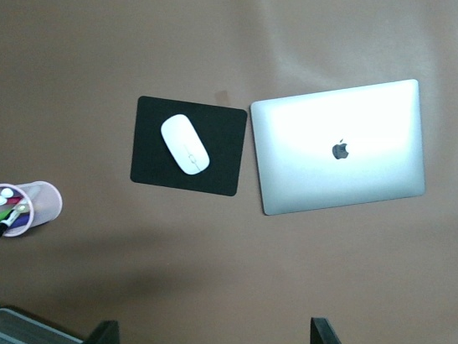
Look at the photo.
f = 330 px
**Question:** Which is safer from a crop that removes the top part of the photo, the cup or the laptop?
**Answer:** The cup

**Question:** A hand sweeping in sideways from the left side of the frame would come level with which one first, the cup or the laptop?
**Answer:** The cup

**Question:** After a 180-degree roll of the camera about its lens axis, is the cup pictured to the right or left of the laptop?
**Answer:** Right

